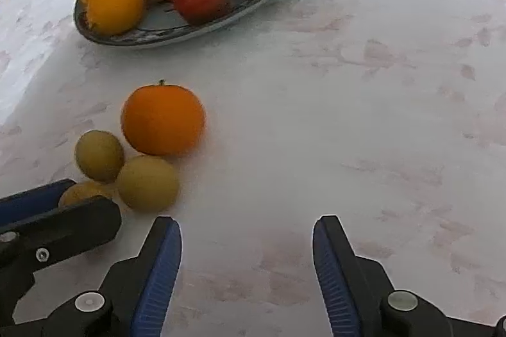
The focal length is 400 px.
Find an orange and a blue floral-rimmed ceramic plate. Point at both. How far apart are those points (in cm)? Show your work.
Orange: pixel (160, 118), depth ≈ 15.1 cm
Blue floral-rimmed ceramic plate: pixel (160, 25), depth ≈ 22.8 cm
Offset in the image plane ≈ 6.1 cm
Depth offset = 22.8 - 15.1 = 7.7 cm
Total distance = √(offset in the image plane² + depth offset²) = √(6.1² + 7.7²) = 9.8 cm
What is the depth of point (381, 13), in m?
0.19
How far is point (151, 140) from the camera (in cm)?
15.3
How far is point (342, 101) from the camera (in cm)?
16.7
